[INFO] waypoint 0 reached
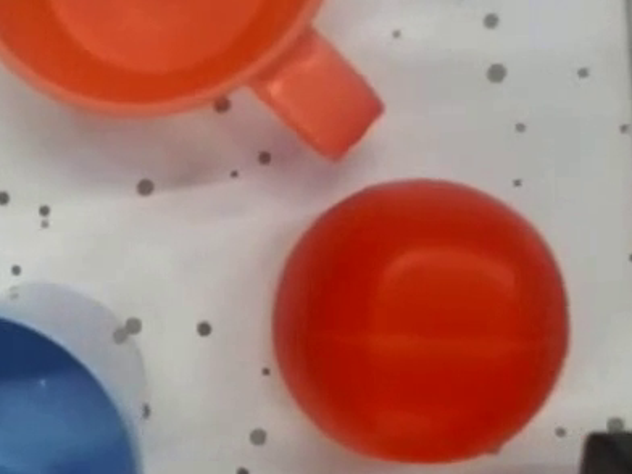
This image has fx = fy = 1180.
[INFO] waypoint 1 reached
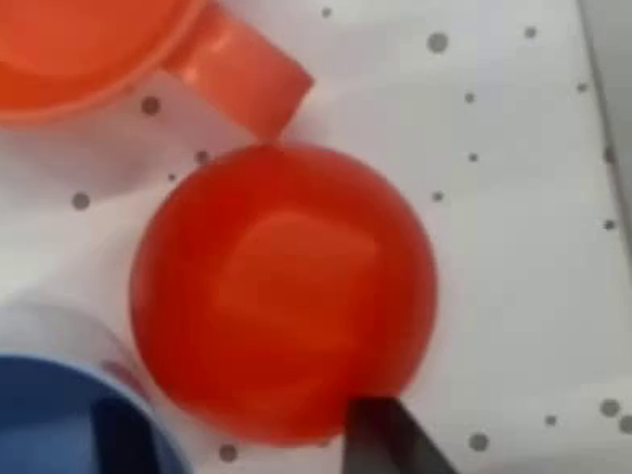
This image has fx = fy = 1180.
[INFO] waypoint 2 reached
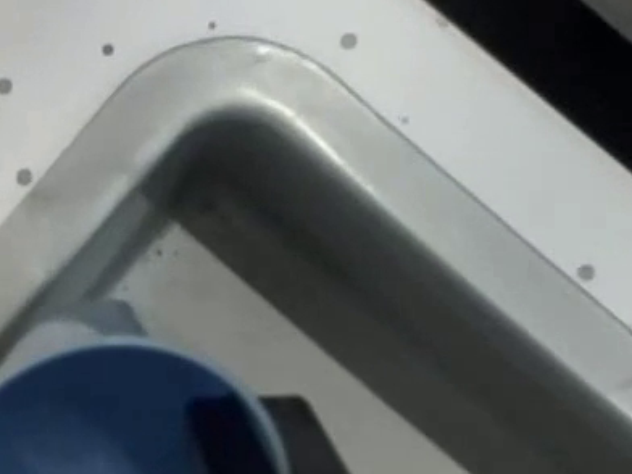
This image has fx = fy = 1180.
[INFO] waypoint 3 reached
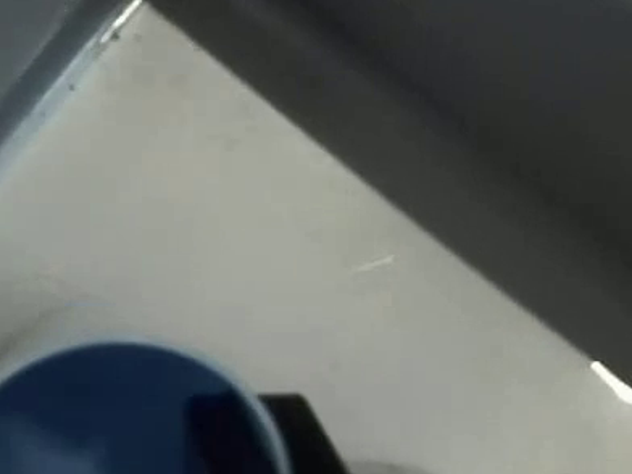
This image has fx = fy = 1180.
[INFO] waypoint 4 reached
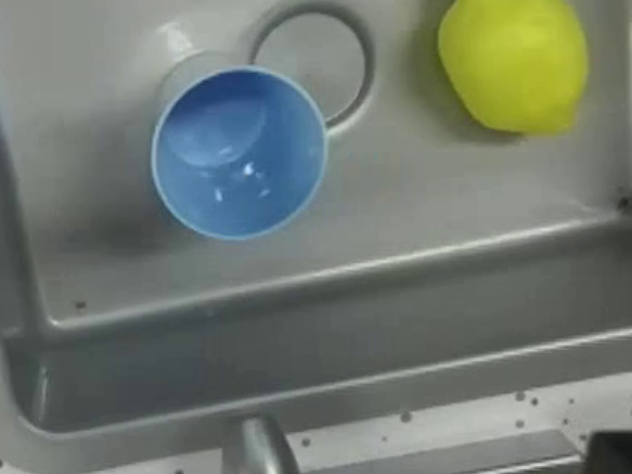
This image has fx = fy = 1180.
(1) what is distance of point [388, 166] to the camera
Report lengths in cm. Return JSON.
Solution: {"result_cm": 40.5}
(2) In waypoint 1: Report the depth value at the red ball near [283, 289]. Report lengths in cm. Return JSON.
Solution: {"result_cm": 16.8}
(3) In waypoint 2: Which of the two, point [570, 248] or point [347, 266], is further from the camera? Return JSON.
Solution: {"result": "point [347, 266]"}
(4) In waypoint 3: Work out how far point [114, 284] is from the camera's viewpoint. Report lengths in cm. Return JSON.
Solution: {"result_cm": 20.5}
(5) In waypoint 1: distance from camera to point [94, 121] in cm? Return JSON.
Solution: {"result_cm": 20.0}
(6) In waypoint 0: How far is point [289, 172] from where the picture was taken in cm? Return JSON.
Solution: {"result_cm": 21.6}
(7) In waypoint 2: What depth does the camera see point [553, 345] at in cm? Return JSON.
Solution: {"result_cm": 24.0}
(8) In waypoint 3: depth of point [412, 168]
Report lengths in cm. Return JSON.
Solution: {"result_cm": 21.8}
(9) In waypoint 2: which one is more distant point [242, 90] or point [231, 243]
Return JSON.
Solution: {"result": "point [231, 243]"}
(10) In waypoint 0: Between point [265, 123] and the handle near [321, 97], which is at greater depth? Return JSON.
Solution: {"result": "point [265, 123]"}
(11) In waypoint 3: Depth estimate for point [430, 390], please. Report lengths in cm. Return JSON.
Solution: {"result_cm": 21.6}
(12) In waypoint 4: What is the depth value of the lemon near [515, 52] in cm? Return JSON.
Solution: {"result_cm": 37.5}
